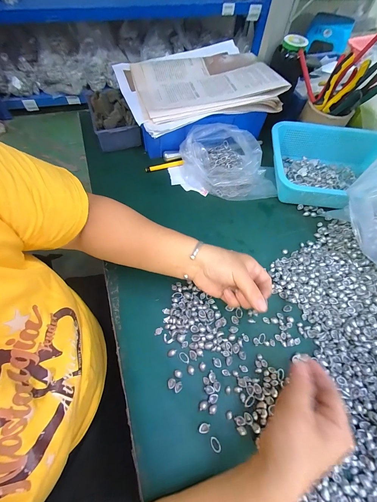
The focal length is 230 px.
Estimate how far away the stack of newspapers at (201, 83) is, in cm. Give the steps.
Edges: (130, 111), (283, 78)
Actual size ≈ 33.3 cm
Size in pixels = sqrt((283 - 130)^2 + (111 - 78)^2) = 157 px
Depth = focal length * actual size / size in pixels = 230 * 33.3 / 157 = 48.8 cm
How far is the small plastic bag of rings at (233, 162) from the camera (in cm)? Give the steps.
Edges: (181, 169), (273, 169)
Actual size ≈ 19.1 cm
Size in pixels = 273 - 181 = 92 px
Depth = focal length * actual size / size in pixels = 230 * 19.1 / 92 = 47.8 cm
